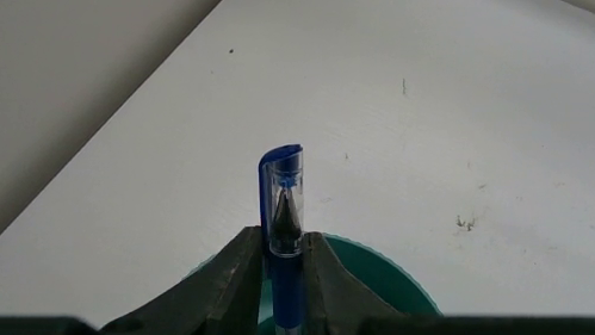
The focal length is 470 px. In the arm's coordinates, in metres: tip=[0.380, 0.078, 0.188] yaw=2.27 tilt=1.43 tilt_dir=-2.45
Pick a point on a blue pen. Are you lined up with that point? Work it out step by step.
Blue pen: pixel (283, 192)
Going straight down, the gripper lands at: (280, 239)
Gap right in the picture ≈ 0.000 m
Gap up in the picture ≈ 0.006 m
Picture right, in the arm's axes = (cos(yaw), sin(yaw)) = (cos(2.27), sin(2.27)) = (-0.644, 0.765)
Picture up, in the arm's axes = (-sin(yaw), cos(yaw)) = (-0.765, -0.644)
Move = gap right × picture right + gap up × picture up = 0.000 × (-0.644, 0.765) + 0.006 × (-0.765, -0.644) = (-0.005, -0.004) m
Goal = tip + move = (0.380, 0.078) + (-0.005, -0.004) = (0.375, 0.074) m
Length of the move = √((-0.005)² + (-0.004)²) = 0.006 m
Lined up (within 0.02 m)? 0.006 < 0.02, so yes
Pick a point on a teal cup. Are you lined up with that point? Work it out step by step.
Teal cup: pixel (396, 277)
Going straight down, the gripper lands at: (280, 239)
Gap right in the picture ≈ 0.059 m
Gap up in the picture ≈ 0.019 m, after correcting for the viewing angle (in raw pixels, the point is below the landing spot)
Picture right, in the arm's axes = (cos(yaw), sin(yaw)) = (cos(2.27), sin(2.27)) = (-0.644, 0.765)
Picture up, in the arm's axes = (-sin(yaw), cos(yaw)) = (-0.765, -0.644)
Move = gap right × picture right + gap up × picture up = 0.059 × (-0.644, 0.765) + 0.019 × (-0.765, -0.644) = (-0.053, 0.033) m
Goal = tip + move = (0.380, 0.078) + (-0.053, 0.033) = (0.327, 0.111) m
Length of the move = √((-0.053)² + 0.033²) = 0.062 m
Lined up (within 0.02 m)? 0.062 ≥ 0.02, so no
